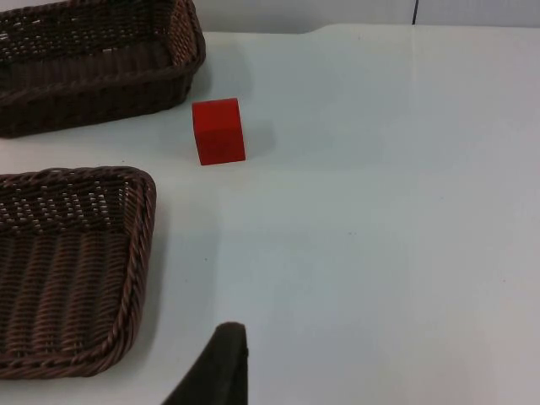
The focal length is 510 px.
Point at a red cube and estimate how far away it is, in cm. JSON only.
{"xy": [216, 118], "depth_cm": 53.3}
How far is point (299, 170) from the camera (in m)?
0.546
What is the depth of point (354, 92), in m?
0.627
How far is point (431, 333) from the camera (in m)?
0.417
